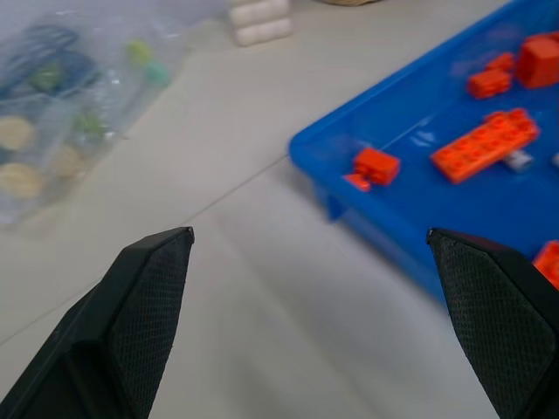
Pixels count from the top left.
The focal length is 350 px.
The distance from the camera to point <288, 184> is 29.8 cm.
Point <51, 127> is more remote from the camera than point <402, 157> by 6.2 cm.
The distance between the lens and point <554, 37> is 32.6 cm.
The z-distance from the camera to point <14, 127> is 34.0 cm.
In camera coordinates, point <454, 80> has a depth of 30.2 cm.
The estimated depth of point <217, 198> from the camera is 30.9 cm.
The vector from point <402, 157> to point <14, 127> has a length of 37.3 cm.
